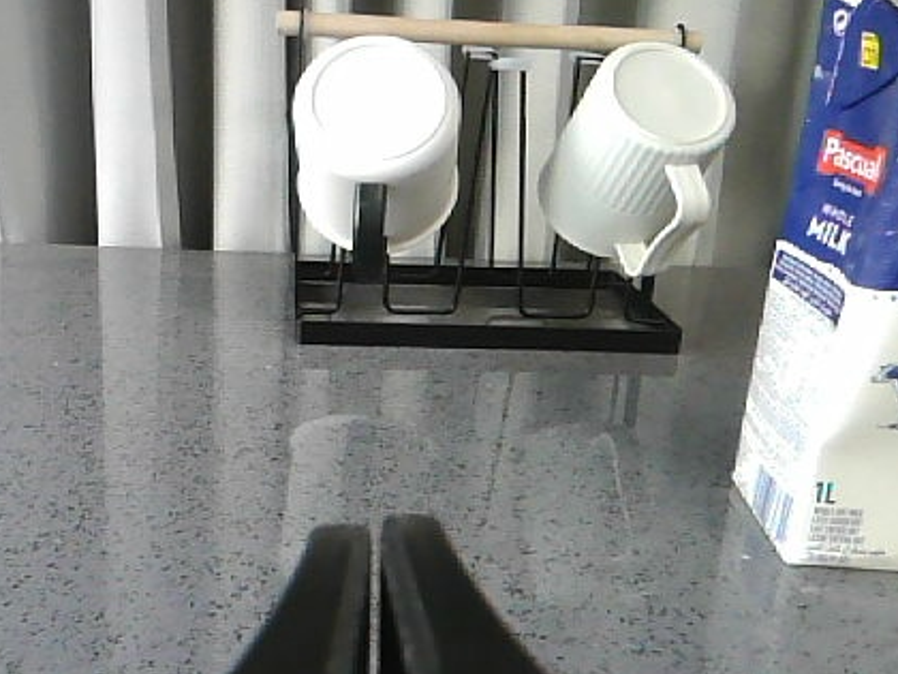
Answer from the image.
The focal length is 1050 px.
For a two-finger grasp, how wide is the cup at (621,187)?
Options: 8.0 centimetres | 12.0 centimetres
8.0 centimetres
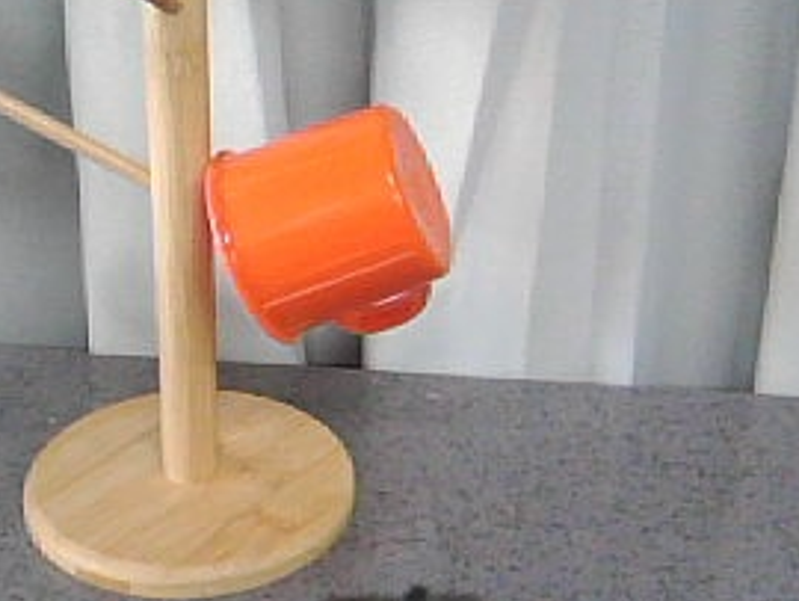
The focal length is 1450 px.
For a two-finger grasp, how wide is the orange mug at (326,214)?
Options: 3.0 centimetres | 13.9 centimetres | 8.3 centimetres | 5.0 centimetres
8.3 centimetres
